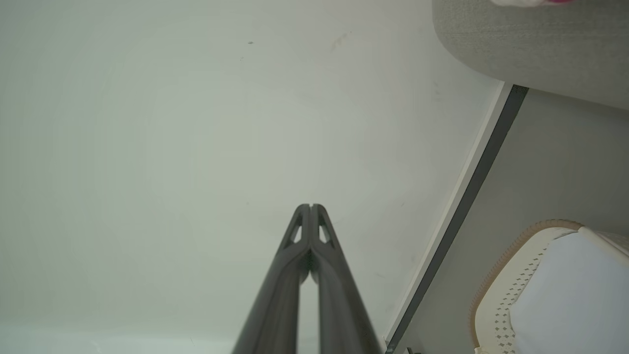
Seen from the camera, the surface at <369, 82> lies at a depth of 48 centimeters.
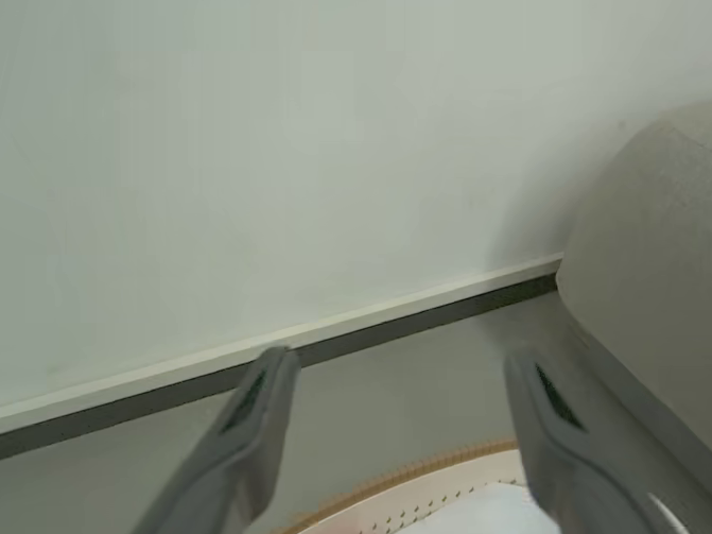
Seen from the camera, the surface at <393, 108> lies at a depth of 51 centimeters.
